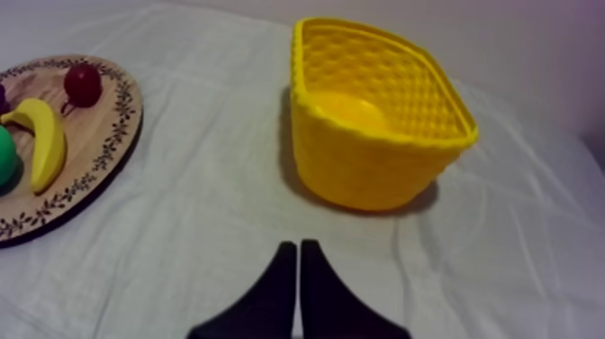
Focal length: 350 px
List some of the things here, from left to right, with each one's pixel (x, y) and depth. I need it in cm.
yellow toy banana: [34, 114], 27.1 cm
red toy cherry: [82, 82], 31.7 cm
round wooden tray: [99, 138], 30.6 cm
yellow basket: [375, 119], 44.6 cm

